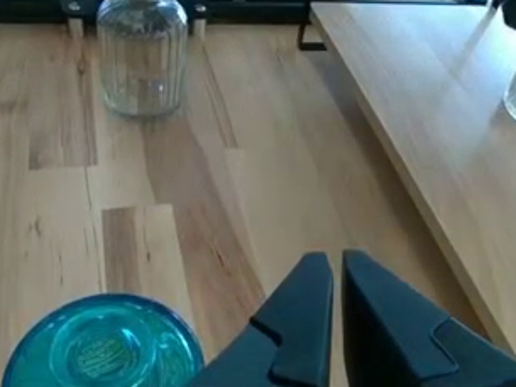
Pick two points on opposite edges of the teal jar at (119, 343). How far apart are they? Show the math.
Real size ≈ 6.4 cm
Edges: (19, 343), (198, 343)
Apparent size = 198 - 19 = 179 px
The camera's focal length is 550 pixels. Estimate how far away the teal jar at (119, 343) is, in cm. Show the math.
Depth = focal length · real size / apparent size = 550 · 6.4 / 179 = 19.7 cm
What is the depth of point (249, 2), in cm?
53.1
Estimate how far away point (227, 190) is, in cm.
37.8
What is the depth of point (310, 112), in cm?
45.6
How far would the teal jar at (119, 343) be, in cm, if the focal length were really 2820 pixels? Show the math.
Depth = focal length · real size / apparent size = 2820 · 6.4 / 179 = 100.8 cm
